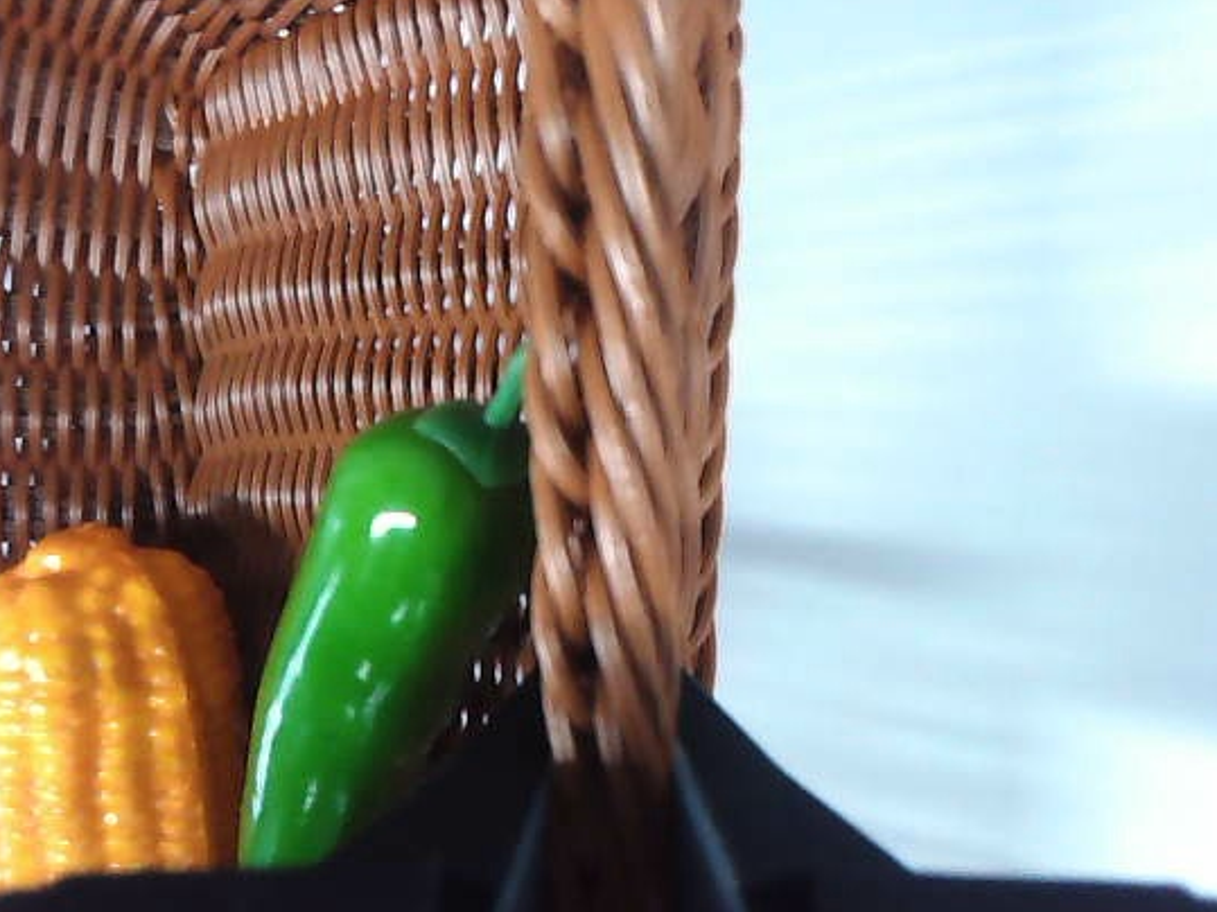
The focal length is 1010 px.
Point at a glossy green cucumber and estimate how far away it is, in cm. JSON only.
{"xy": [375, 644], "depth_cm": 13.9}
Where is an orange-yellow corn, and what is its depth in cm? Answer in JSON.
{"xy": [95, 712], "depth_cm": 18.7}
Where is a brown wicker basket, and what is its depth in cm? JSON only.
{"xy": [344, 238], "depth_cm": 20.5}
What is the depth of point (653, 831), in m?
0.103
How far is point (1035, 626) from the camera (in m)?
0.232
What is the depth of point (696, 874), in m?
0.093
